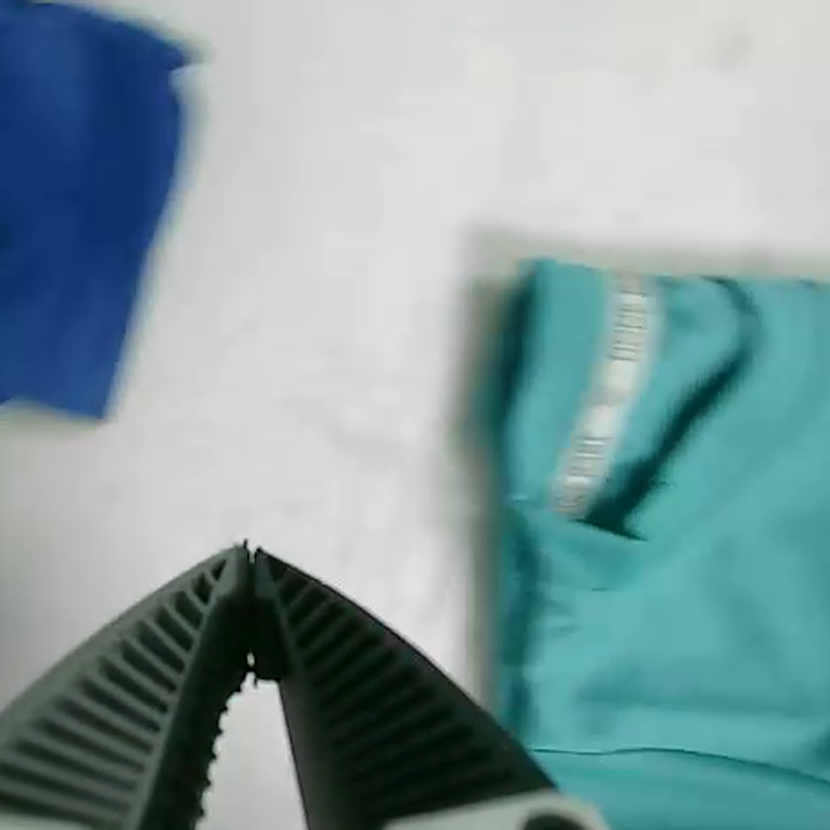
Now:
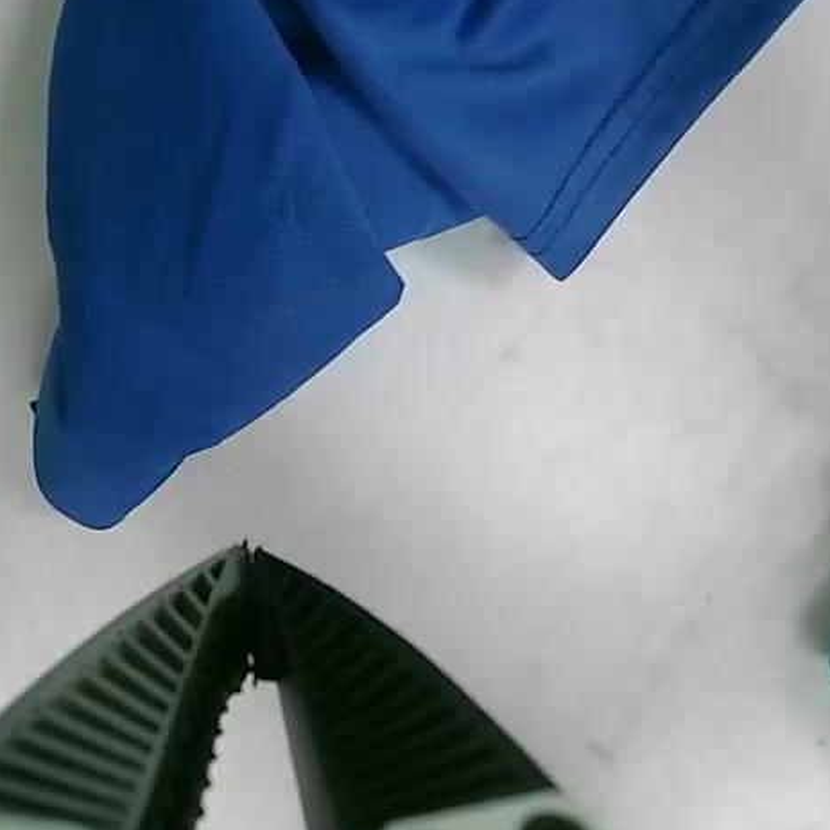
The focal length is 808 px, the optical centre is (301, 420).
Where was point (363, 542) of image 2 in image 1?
hidden
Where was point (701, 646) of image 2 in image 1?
hidden
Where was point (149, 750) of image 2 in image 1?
on the gripper
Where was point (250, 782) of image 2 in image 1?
out of view
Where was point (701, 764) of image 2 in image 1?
hidden
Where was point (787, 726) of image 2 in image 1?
hidden
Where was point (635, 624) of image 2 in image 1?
hidden
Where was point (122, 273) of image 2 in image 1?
out of view
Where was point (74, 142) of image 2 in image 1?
out of view
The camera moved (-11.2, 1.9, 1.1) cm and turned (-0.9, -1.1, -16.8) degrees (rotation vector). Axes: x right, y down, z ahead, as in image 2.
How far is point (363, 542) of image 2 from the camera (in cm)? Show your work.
Match in image 1: hidden, so can't triangulate
Depth ≈ 23.8 cm
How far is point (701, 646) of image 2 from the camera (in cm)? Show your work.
Match in image 1: hidden, so can't triangulate
Depth ≈ 22.8 cm
